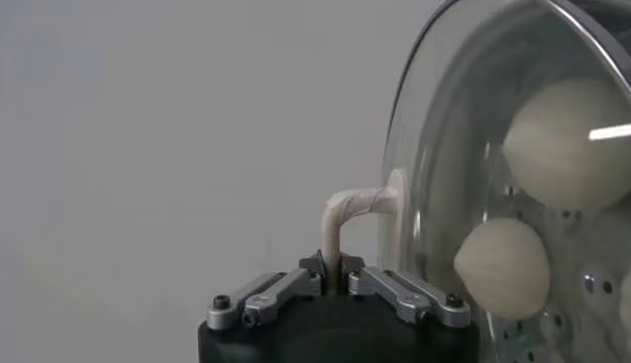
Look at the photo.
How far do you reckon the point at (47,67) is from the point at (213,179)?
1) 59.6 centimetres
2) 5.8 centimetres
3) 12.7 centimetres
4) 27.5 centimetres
4) 27.5 centimetres

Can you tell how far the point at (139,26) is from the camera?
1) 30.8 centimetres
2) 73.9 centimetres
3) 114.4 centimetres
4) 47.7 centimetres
4) 47.7 centimetres

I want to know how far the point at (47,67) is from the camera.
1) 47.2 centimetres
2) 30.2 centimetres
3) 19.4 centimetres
1) 47.2 centimetres

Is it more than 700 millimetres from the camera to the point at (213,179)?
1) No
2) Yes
1) No

